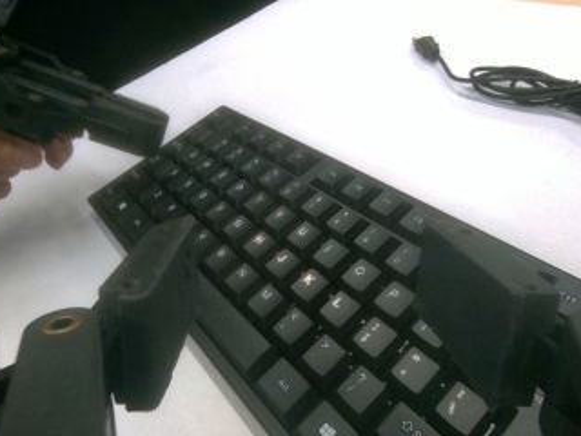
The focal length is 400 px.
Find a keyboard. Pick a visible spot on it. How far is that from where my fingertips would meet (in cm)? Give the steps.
Where the fingertips would meet: at (302, 241), depth ≈ 11.2 cm
Keyboard: at (316, 340), depth ≈ 16.6 cm
Ahead = object depth - fingertip depth = 16.6 - 11.2 = 5.4 cm
Right of the fingertips ≈ 1.0 cm
Down from the fingertips ≈ 4.5 cm
Total distance = √(ahead² + right² + down²) = √(5.4² + 1.0² + 4.5²) = 7.1 cm
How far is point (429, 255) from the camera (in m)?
0.096
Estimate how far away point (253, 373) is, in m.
0.162
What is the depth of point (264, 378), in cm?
15.8
